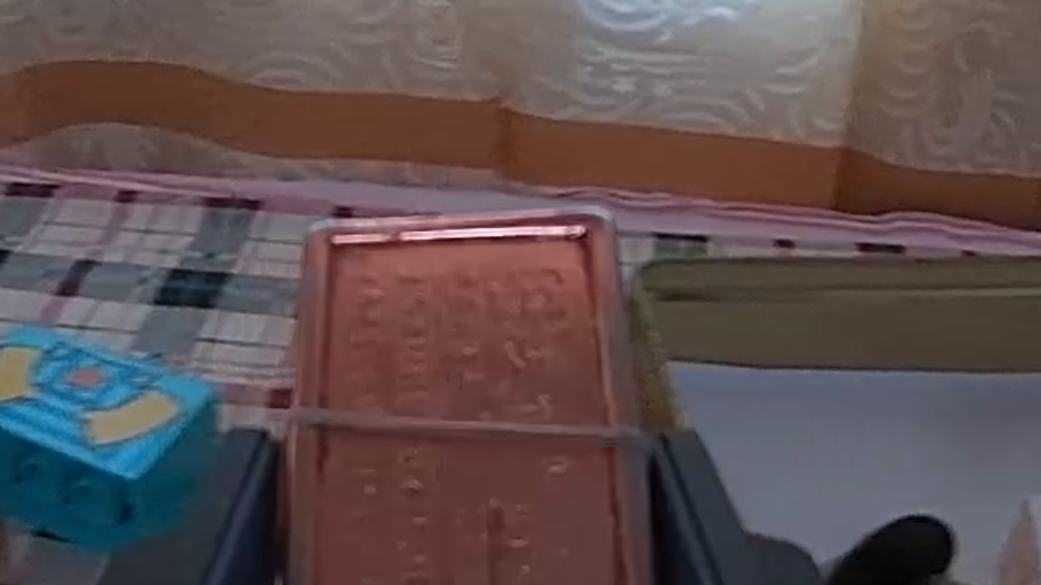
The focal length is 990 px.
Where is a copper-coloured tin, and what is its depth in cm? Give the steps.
Location: (468, 527)
Opposite edges: (288, 511), (644, 497)
Span in the image = √((644 − 288)² + (511 − 497)²) = 356 px
Actual span ≈ 3.9 cm
Depth = focal length × actual span / span in the image = 990 × 3.9 / 356 = 10.8 cm
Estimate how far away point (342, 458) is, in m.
0.109
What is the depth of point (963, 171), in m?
0.393
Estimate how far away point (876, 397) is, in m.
0.272
